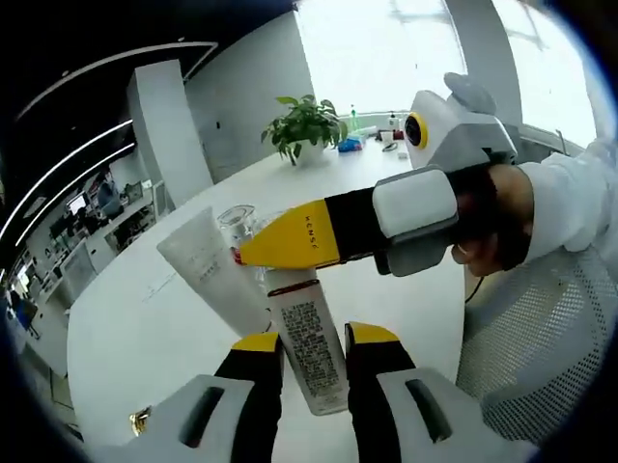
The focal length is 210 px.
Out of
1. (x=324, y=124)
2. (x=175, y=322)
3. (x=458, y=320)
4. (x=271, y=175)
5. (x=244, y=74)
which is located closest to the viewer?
(x=458, y=320)

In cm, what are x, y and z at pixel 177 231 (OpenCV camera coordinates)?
(-10.4, 0.0, 13.2)

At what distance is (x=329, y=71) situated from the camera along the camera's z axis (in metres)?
1.874

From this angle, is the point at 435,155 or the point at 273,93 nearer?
the point at 435,155

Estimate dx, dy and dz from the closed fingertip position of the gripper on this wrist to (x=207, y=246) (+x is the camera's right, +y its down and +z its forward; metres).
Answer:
(-0.087, -0.038, 0.032)

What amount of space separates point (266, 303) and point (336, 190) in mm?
461

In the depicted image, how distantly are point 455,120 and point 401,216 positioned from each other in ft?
0.245

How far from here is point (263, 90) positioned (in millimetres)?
2276

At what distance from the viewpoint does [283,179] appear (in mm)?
834

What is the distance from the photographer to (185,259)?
0.452 ft

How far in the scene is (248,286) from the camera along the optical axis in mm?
197

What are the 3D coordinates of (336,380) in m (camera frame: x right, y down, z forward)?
(0.013, 0.082, 0.090)

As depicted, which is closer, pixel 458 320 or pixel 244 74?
pixel 458 320

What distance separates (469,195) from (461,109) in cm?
5.9

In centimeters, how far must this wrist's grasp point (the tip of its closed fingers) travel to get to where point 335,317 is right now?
14.9

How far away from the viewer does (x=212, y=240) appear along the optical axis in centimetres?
16.2

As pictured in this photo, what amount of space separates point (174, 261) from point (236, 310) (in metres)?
0.079

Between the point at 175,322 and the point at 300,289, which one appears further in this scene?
the point at 175,322

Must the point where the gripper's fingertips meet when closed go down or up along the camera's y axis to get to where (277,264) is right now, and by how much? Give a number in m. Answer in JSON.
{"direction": "up", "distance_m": 0.036}

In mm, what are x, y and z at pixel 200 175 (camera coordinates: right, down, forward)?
(-1688, -850, 2657)

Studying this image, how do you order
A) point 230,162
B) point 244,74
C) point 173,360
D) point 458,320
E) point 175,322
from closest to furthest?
point 458,320 < point 173,360 < point 175,322 < point 244,74 < point 230,162

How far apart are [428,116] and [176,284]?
0.521 metres

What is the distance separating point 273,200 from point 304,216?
59.4 centimetres

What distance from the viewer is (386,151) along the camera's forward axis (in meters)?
0.907

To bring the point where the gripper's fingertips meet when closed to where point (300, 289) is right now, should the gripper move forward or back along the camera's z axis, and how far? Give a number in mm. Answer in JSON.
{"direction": "back", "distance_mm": 29}

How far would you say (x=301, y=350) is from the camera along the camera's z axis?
9.1 cm

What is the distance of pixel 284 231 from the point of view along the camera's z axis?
0.084m
